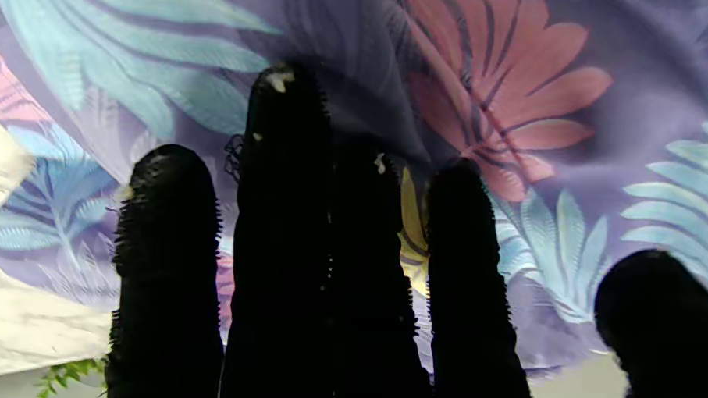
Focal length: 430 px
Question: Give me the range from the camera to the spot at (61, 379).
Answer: ~21.0 inches.

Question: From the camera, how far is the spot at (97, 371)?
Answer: ~21.7 inches.

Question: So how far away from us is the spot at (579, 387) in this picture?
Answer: ~22.6 inches.

